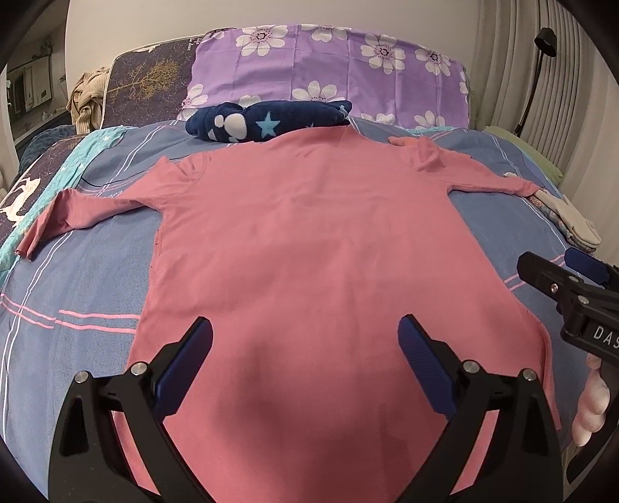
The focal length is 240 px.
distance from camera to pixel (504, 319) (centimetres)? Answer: 16.9 centimetres.
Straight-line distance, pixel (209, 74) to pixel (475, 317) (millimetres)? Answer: 1201 millimetres.
